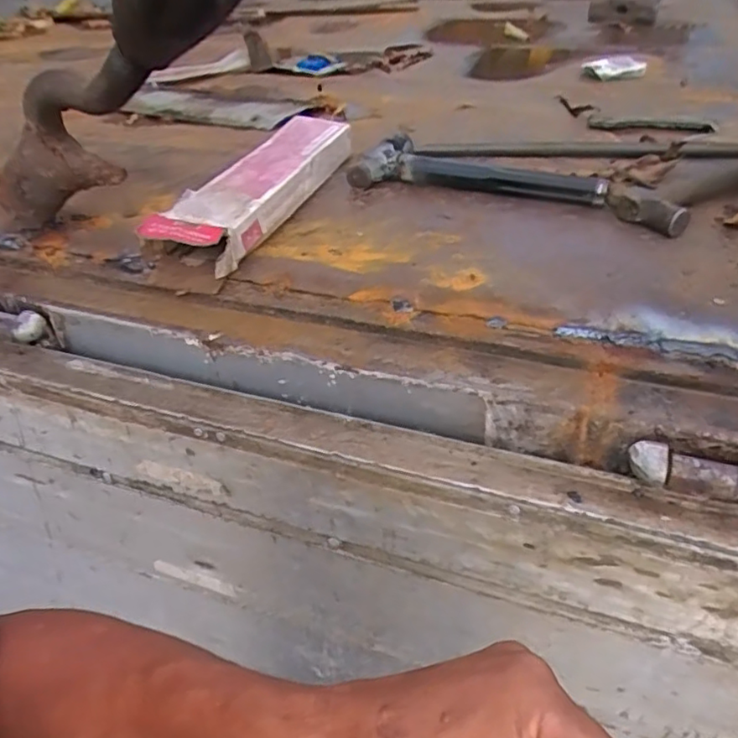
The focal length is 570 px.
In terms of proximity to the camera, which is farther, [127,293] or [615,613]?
[127,293]

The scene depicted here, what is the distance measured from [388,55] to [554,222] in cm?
90.6

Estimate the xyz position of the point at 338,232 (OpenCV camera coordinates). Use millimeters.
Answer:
(-31, -139, 577)

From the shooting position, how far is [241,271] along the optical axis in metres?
0.514

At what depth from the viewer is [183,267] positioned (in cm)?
52.7

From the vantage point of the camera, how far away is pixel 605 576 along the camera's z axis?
386 millimetres

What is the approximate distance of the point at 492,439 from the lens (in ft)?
1.440

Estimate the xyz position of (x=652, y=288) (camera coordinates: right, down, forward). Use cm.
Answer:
(22.8, -6.5, 45.8)

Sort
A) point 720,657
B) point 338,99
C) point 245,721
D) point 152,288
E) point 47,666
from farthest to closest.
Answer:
point 338,99 → point 152,288 → point 720,657 → point 47,666 → point 245,721

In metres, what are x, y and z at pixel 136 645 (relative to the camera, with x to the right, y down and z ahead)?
(-0.121, 0.144, 0.295)

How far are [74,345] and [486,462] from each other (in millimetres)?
395

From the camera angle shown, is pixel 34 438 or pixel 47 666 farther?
pixel 34 438

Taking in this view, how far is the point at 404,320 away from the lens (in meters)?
0.457

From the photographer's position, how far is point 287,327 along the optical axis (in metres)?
0.480

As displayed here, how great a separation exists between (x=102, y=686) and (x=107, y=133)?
0.967 m

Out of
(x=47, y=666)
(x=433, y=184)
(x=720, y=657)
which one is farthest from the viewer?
(x=433, y=184)

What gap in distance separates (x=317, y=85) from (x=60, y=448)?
884 mm

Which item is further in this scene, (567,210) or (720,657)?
(567,210)

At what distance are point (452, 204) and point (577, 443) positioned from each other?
312 mm

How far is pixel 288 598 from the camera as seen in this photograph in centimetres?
51.3

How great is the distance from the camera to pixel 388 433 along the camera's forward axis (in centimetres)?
43.9

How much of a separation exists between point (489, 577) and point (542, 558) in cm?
4.4

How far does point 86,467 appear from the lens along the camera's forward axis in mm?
528
